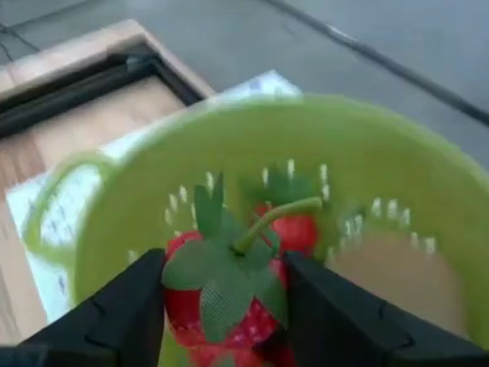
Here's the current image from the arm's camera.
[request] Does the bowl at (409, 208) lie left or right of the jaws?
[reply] right
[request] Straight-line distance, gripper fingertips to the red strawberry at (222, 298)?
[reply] 1.4 centimeters
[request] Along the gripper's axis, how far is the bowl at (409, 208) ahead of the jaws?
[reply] 5.9 centimeters
